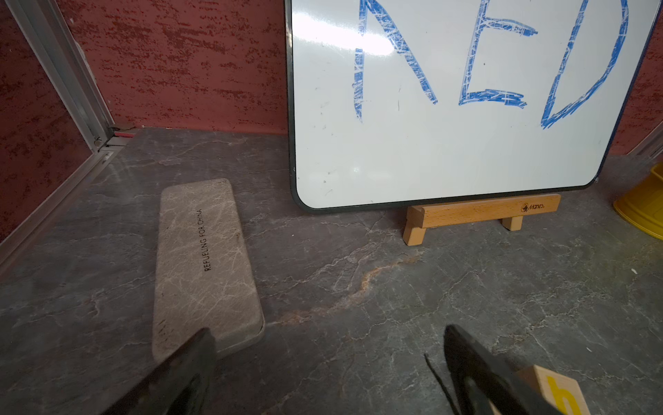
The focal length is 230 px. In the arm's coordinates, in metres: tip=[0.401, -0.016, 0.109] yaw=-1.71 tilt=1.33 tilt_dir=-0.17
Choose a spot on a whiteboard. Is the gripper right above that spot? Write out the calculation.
Whiteboard: pixel (450, 100)
Where the gripper would land: (311, 401)
Error right in the picture ≈ 0.111 m
Error up in the picture ≈ 0.187 m
Picture right, in the arm's axes = (cos(yaw), sin(yaw)) = (cos(-1.71), sin(-1.71)) = (-0.139, -0.990)
Picture up, in the arm's axes = (-sin(yaw), cos(yaw)) = (0.990, -0.139)
Move = error right * picture right + error up * picture up = 0.111 * (-0.139, -0.990) + 0.187 * (0.990, -0.139) = (0.170, -0.136) m
Goal = tip + move = (0.401, -0.016) + (0.170, -0.136) = (0.571, -0.152) m
Distance to move = sqrt(0.170^2 + (-0.136)^2) = 0.218 m
Lined up (within 0.02 m)? 0.218 >= 0.02, so no
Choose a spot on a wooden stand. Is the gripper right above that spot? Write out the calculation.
Wooden stand: pixel (426, 217)
Where the gripper would land: (311, 401)
Error right in the picture ≈ 0.102 m
Error up in the picture ≈ 0.124 m
Picture right, in the arm's axes = (cos(yaw), sin(yaw)) = (cos(-1.71), sin(-1.71)) = (-0.139, -0.990)
Picture up, in the arm's axes = (-sin(yaw), cos(yaw)) = (0.990, -0.139)
Move = error right * picture right + error up * picture up = 0.102 * (-0.139, -0.990) + 0.124 * (0.990, -0.139) = (0.109, -0.118) m
Goal = tip + move = (0.401, -0.016) + (0.109, -0.118) = (0.510, -0.134) m
Distance to move = sqrt(0.109^2 + (-0.118)^2) = 0.161 m
Lined up (within 0.02 m)? 0.161 >= 0.02, so no
